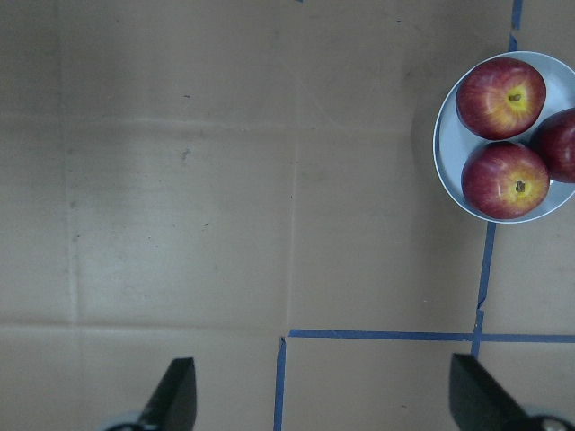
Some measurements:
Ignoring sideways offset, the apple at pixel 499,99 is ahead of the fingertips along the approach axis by 0.24 metres.
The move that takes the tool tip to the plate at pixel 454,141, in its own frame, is 0.17 metres to the right, 0.11 metres up and 0.31 metres forward.
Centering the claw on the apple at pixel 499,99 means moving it 0.18 metres to the right and 0.15 metres up.
